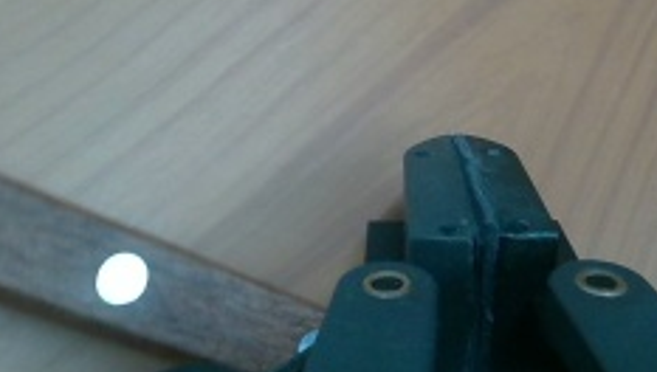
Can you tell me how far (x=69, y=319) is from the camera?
9.1 cm

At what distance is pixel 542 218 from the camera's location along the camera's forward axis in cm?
7.6

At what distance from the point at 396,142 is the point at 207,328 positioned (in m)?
0.051

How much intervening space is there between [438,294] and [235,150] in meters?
0.049

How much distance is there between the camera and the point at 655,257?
0.122m

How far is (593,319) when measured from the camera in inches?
2.50

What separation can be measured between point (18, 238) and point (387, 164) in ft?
0.197

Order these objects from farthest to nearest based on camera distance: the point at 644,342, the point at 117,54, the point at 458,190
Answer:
1. the point at 117,54
2. the point at 458,190
3. the point at 644,342

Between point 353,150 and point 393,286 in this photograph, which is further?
point 353,150

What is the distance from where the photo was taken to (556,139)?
125mm

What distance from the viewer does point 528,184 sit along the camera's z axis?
0.084 metres

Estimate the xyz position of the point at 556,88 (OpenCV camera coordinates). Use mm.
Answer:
(50, -21, 130)

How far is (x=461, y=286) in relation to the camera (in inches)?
2.99

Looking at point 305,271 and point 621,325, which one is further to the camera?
point 305,271

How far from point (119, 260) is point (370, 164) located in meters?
0.045

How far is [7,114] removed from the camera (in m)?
0.099

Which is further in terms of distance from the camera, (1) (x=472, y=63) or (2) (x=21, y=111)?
(1) (x=472, y=63)

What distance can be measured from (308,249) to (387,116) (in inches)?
1.20

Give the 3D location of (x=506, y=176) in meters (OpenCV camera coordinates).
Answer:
(0.026, -0.001, 0.086)

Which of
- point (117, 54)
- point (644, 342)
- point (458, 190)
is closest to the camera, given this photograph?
point (644, 342)

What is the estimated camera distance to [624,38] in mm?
141

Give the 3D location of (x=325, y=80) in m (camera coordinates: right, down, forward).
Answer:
(0.000, -0.020, 0.115)

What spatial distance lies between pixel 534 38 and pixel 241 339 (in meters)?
0.093
